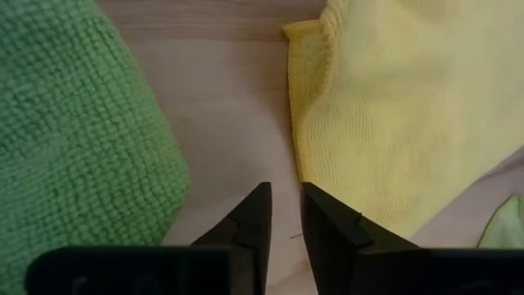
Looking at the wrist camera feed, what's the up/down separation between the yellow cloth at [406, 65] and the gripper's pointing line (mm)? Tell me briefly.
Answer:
Looks like 50 millimeters up.
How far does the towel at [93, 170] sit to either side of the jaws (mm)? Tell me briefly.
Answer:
For the towel at [93, 170]: 61 millimeters left.
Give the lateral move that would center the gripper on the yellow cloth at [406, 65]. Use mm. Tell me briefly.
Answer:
About 68 millimeters right, I think.
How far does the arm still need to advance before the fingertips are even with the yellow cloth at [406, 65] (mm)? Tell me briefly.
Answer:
56 millimeters ahead.
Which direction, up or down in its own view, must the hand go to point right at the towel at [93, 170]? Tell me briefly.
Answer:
Shift up.
